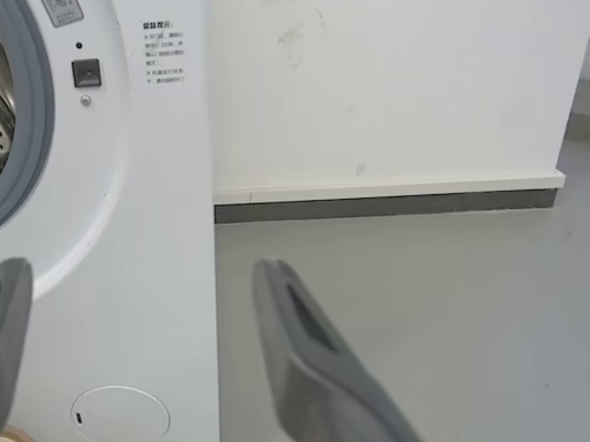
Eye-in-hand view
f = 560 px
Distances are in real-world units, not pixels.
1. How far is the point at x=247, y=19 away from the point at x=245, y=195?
Roughly 33.3 centimetres in a straight line.
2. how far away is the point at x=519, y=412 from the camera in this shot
The camera is 80.9 centimetres from the point at x=519, y=412.
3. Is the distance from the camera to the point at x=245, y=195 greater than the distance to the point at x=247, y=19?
yes
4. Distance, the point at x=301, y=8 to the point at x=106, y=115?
That's roughly 64.1 centimetres.
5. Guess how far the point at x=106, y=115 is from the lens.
It's 45.2 centimetres away.
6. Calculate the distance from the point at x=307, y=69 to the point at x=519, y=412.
Somewhere around 63.1 centimetres.
